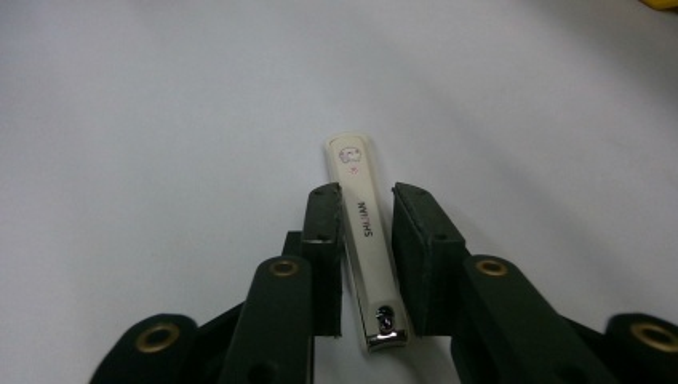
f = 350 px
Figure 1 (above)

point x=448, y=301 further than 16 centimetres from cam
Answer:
No
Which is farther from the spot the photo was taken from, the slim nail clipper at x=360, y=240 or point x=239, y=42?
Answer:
point x=239, y=42
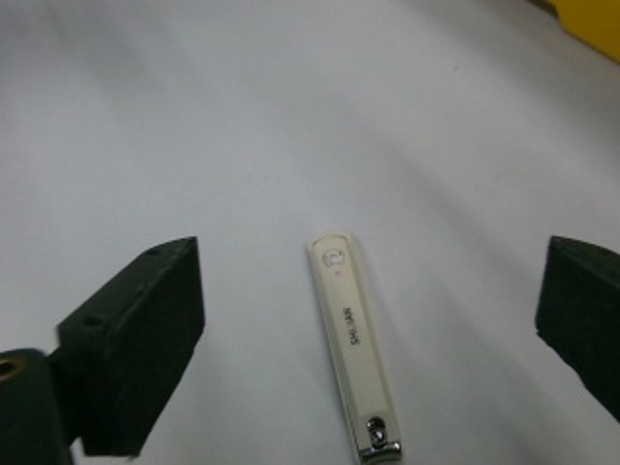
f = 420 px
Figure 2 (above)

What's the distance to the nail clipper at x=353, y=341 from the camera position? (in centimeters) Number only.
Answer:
11.5
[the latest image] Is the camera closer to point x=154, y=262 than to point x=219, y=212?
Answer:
Yes
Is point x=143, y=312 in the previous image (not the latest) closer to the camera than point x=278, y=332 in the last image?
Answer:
Yes
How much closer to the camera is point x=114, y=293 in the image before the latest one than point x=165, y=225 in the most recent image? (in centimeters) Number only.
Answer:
5.4
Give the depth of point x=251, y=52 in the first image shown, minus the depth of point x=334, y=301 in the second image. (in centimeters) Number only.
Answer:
2.6
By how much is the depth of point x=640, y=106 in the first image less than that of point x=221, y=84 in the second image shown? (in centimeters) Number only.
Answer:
7.2
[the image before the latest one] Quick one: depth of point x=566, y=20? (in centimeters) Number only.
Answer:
14.9
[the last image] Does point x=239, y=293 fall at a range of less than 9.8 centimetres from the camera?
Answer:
No
